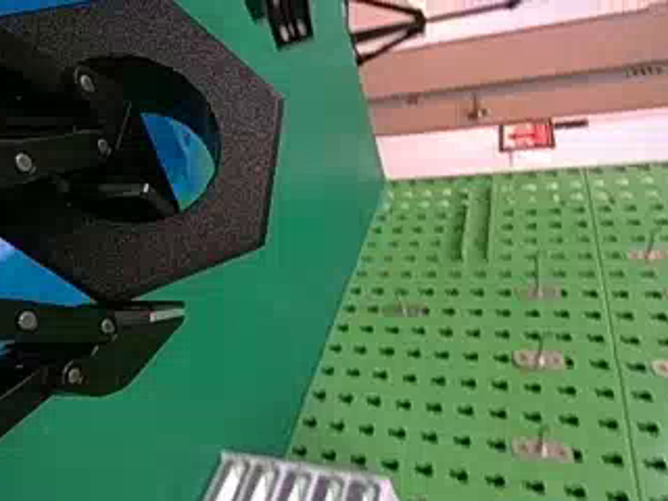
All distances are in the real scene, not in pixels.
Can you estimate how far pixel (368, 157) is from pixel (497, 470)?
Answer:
approximately 749 millimetres
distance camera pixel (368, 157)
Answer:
approximately 1109 millimetres
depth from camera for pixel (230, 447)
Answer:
approximately 597 millimetres
